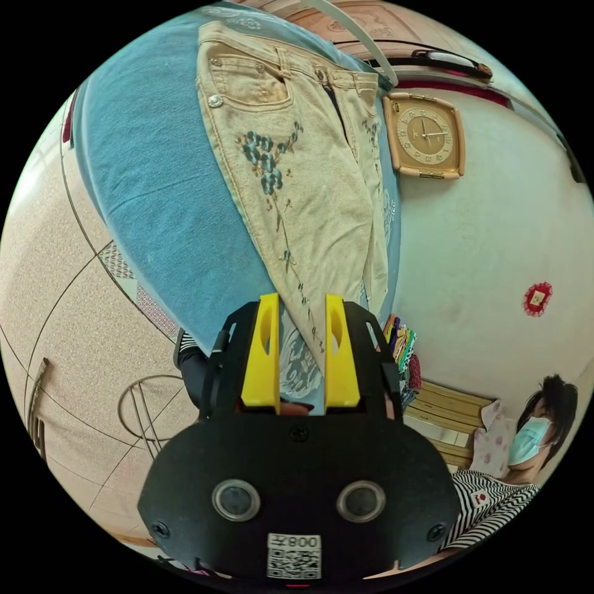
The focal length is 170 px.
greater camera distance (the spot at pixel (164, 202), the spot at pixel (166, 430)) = spot at pixel (166, 430)
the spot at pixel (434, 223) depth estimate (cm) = 67.6
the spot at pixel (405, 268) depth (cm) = 96.6
